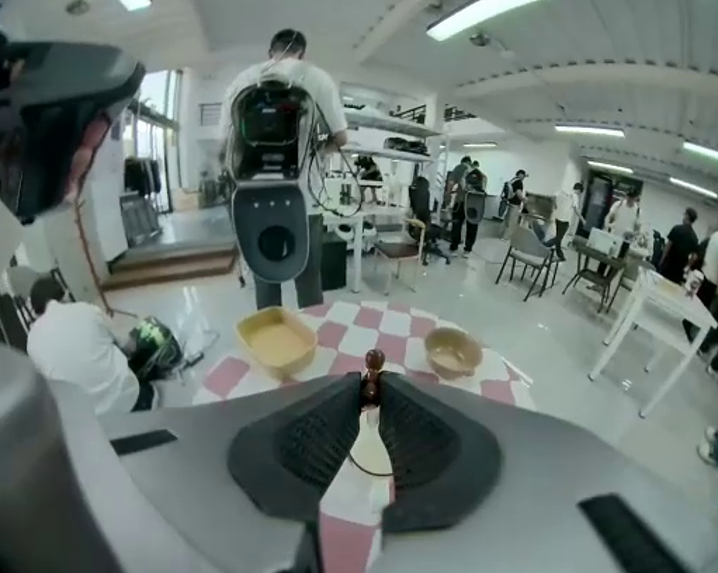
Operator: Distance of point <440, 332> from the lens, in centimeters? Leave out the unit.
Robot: 44.1
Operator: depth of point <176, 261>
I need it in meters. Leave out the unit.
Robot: 2.239
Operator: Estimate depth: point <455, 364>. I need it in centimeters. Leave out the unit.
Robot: 41.0
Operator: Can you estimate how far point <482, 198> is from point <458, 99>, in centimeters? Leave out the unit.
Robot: 214.3
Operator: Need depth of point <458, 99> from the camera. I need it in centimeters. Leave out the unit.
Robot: 271.1
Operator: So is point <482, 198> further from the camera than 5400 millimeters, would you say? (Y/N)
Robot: N
